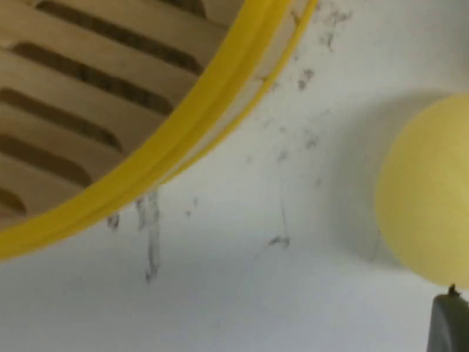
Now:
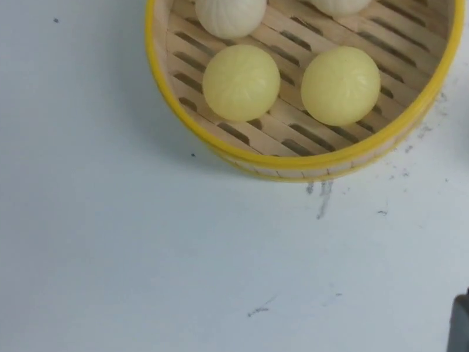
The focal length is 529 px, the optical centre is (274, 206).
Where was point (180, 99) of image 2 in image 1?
out of view
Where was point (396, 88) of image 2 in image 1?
out of view
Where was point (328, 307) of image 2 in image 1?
out of view
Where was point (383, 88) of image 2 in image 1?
out of view
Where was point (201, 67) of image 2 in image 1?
out of view
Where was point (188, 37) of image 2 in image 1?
out of view
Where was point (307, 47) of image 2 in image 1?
out of view
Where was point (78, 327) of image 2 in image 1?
out of view
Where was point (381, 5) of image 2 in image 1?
out of view
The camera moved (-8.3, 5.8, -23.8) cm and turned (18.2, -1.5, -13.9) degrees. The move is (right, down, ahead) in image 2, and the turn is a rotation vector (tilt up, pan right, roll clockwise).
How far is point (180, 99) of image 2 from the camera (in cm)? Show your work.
In image 1: out of view, so can't triangulate
Estimated depth ~ 41.0 cm
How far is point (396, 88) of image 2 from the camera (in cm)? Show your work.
In image 1: out of view, so can't triangulate
Estimated depth ~ 39.6 cm
